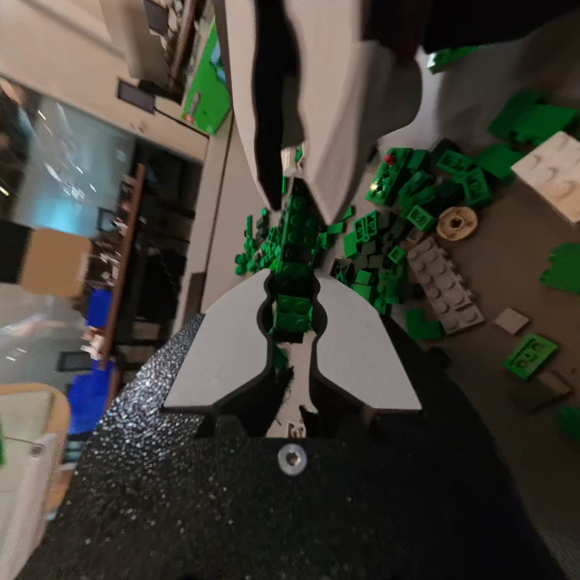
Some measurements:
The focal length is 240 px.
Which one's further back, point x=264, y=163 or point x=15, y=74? point x=15, y=74
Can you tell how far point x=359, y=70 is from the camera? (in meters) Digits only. 0.07
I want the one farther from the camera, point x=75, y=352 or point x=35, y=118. point x=35, y=118
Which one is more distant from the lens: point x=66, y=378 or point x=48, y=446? point x=66, y=378
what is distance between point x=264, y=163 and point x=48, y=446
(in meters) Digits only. 0.38
